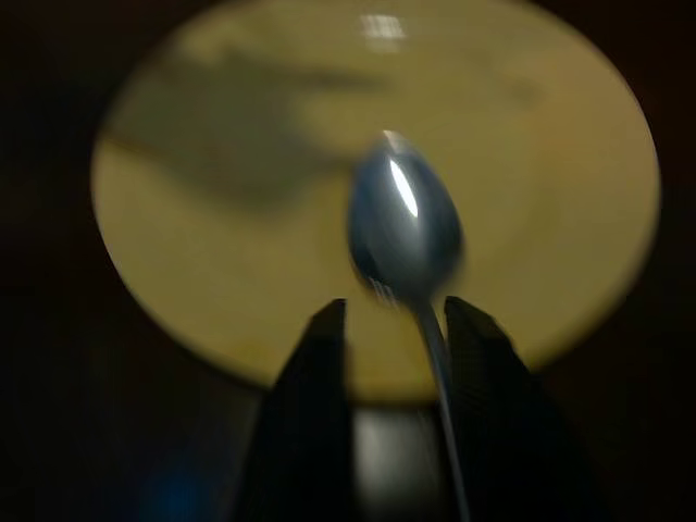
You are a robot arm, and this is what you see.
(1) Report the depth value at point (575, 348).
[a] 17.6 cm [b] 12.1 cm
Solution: [b]
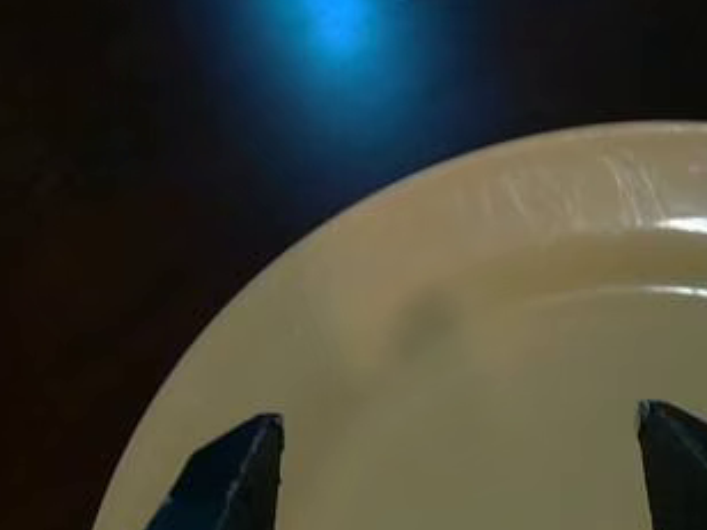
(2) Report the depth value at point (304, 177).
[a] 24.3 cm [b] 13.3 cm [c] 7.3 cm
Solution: [a]
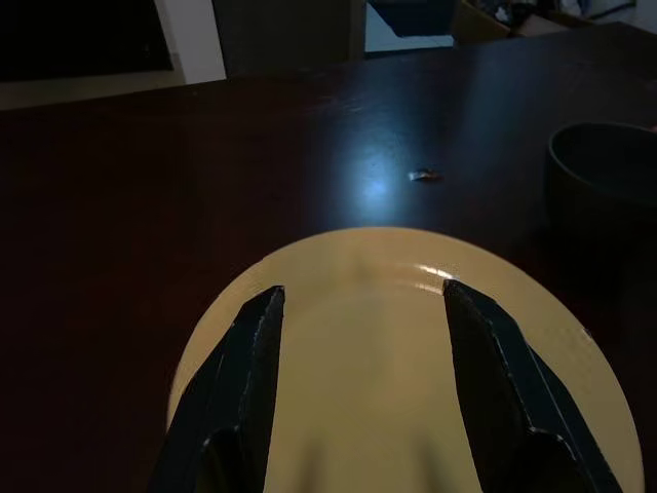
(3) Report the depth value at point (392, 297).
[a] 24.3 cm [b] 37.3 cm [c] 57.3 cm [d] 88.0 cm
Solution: [a]
